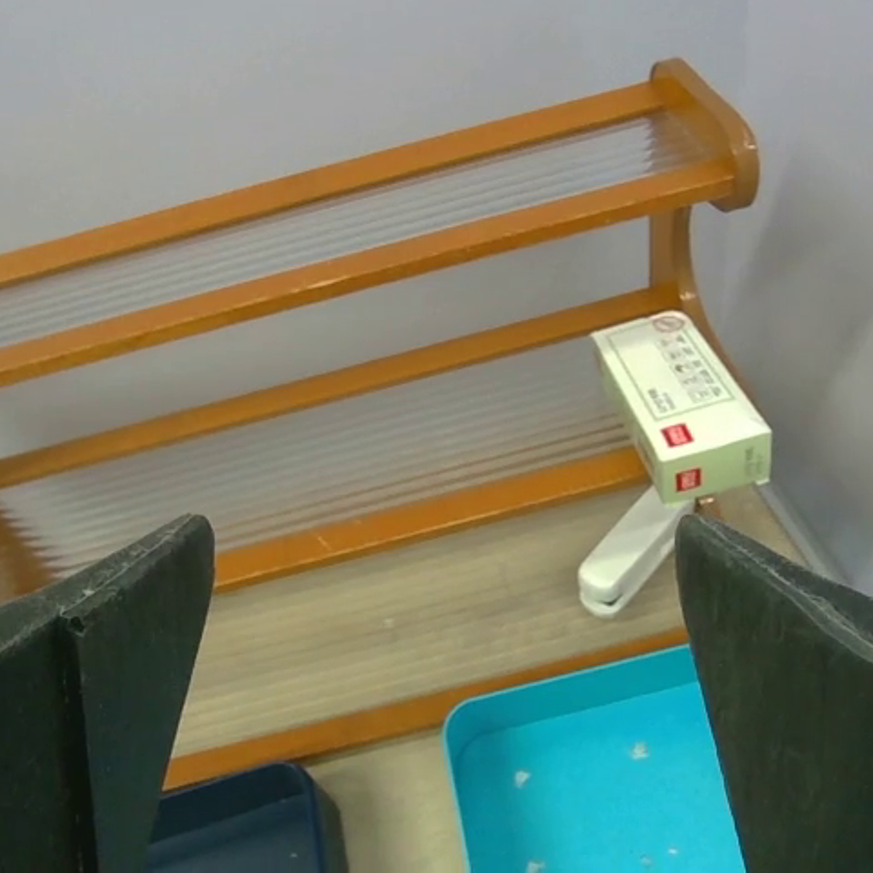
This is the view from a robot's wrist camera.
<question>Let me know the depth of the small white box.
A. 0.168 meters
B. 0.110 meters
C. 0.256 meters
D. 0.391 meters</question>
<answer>D</answer>
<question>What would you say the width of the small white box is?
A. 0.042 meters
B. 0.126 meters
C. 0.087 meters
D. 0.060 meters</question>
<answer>D</answer>
